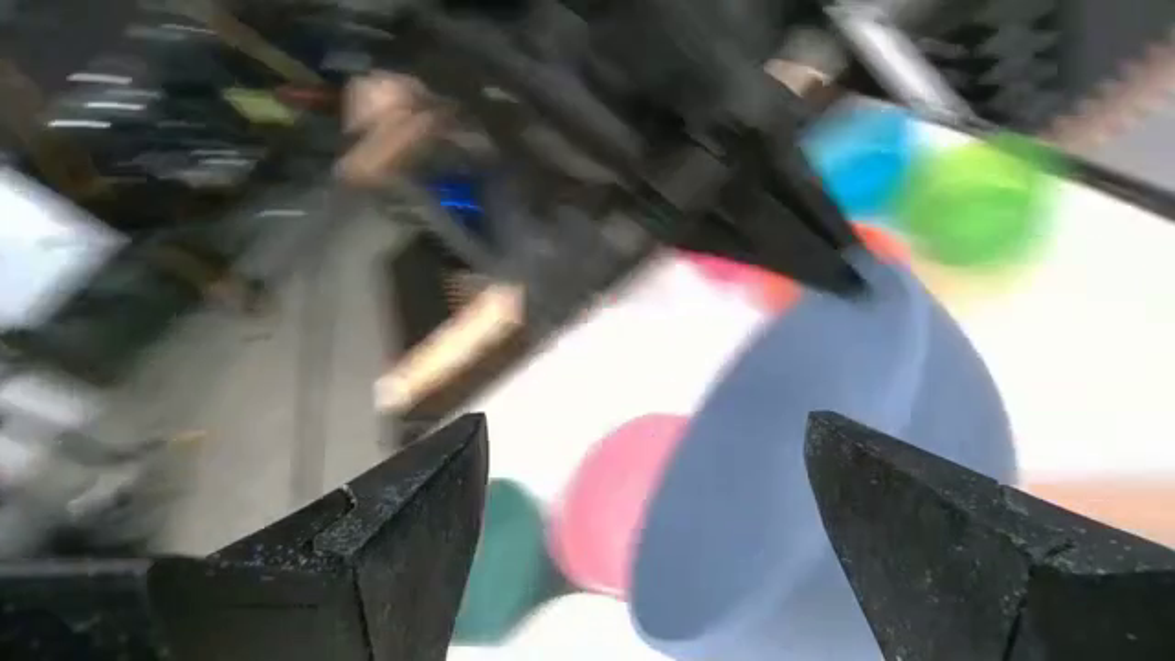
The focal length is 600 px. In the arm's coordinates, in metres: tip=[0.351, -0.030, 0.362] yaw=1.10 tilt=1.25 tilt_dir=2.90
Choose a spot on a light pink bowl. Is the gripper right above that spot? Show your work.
Light pink bowl: pixel (597, 516)
Going straight down, the gripper lands at: (795, 583)
Offset right in the image ~ -0.223 m
Offset up in the image ~ 0.209 m
Image right, in the arm's axes = (cos(yaw), sin(yaw)) = (cos(1.10), sin(1.10)) = (0.454, 0.891)
Image up, in the arm's axes = (-sin(yaw), cos(yaw)) = (-0.891, 0.454)
Move = offset right * image right + offset up * image up = -0.223 * (0.454, 0.891) + 0.209 * (-0.891, 0.454) = (-0.287, -0.104) m
Target = tip + move = (0.351, -0.030) + (-0.287, -0.104) = (0.064, -0.134) m
Distance to move = sqrt((-0.287)**2 + (-0.104)**2) = 0.305 m
Lined up (within 0.02 m)? 0.305 >= 0.02, so no
